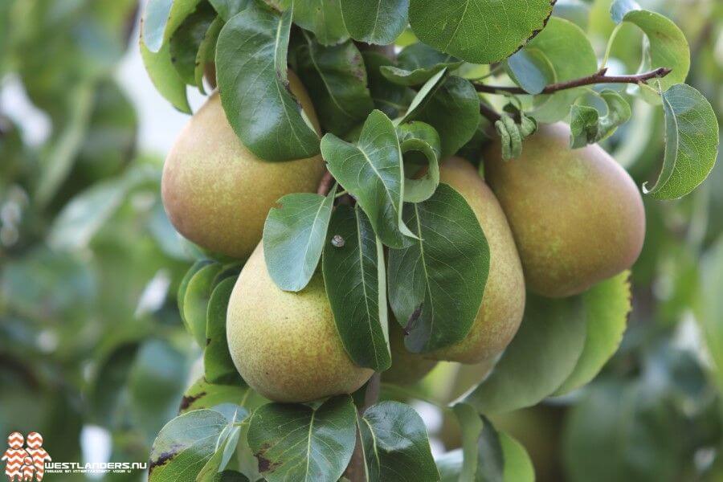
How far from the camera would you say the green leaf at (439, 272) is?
around 65.3 cm

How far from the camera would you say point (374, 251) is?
around 64.7 cm

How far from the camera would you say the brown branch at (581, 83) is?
around 67.7 cm

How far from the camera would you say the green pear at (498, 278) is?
around 66.8 cm

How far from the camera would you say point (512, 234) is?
around 69.9 cm

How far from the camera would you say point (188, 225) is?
around 68.6 cm

